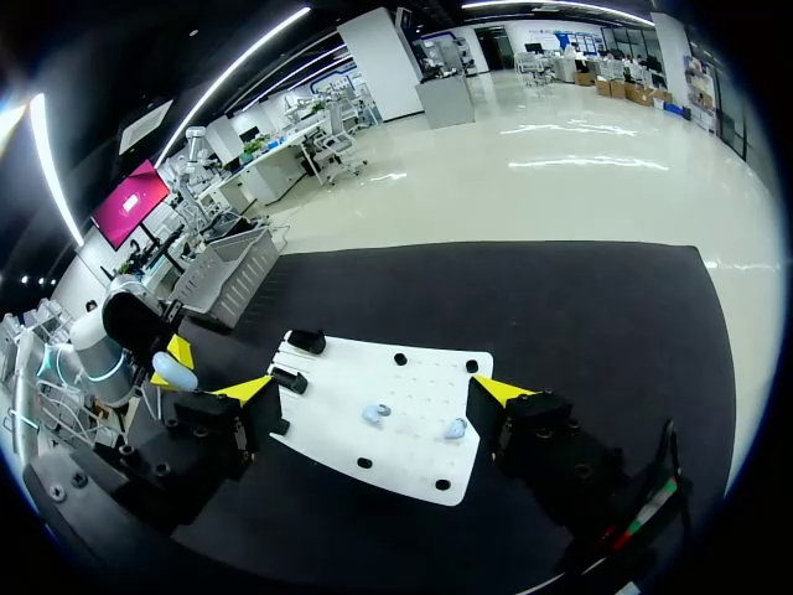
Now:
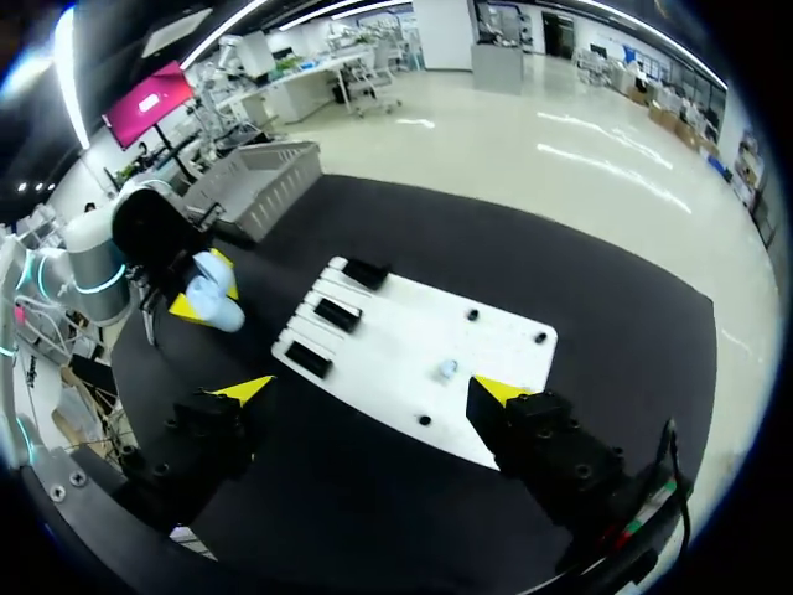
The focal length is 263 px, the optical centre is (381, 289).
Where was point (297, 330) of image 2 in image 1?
hidden
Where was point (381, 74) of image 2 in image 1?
[341, 138]
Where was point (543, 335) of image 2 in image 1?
[472, 362]
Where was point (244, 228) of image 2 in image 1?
[217, 316]
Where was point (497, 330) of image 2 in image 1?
[426, 368]
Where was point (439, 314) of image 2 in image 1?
[370, 364]
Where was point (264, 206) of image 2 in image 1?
[231, 294]
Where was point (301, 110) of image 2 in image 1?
[278, 189]
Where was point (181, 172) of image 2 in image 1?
[174, 267]
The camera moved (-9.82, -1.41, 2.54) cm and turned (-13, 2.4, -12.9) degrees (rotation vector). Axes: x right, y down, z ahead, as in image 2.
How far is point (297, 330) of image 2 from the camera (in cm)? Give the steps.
Match in image 1: hidden, so can't triangulate
Depth by eye ≈ 30.6 cm
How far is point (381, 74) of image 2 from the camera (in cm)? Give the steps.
Match in image 1: (341, 138)
Lens distortion: too large to triangulate
Depth by eye ≈ 244.6 cm
